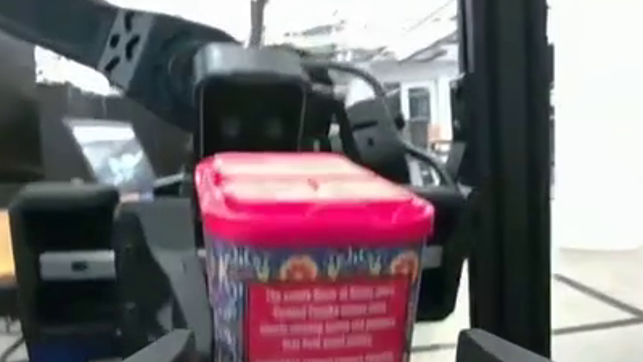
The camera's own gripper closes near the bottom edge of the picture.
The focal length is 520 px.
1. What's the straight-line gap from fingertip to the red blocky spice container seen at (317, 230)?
26 mm
